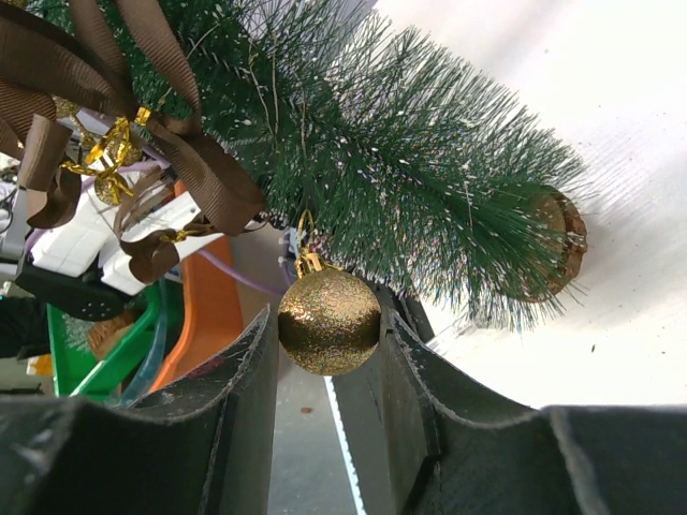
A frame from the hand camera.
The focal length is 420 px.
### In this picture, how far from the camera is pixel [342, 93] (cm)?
The scene depth at pixel [342, 93] is 18.6 cm.

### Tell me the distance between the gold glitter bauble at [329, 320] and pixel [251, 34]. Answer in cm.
Straight-line distance, the gold glitter bauble at [329, 320] to pixel [251, 34]: 12.1 cm.

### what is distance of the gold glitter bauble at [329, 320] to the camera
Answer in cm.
Relative to the camera, the gold glitter bauble at [329, 320] sits at a depth of 13.8 cm.

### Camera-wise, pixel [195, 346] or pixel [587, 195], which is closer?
Between pixel [195, 346] and pixel [587, 195], the one more in the foreground is pixel [587, 195].

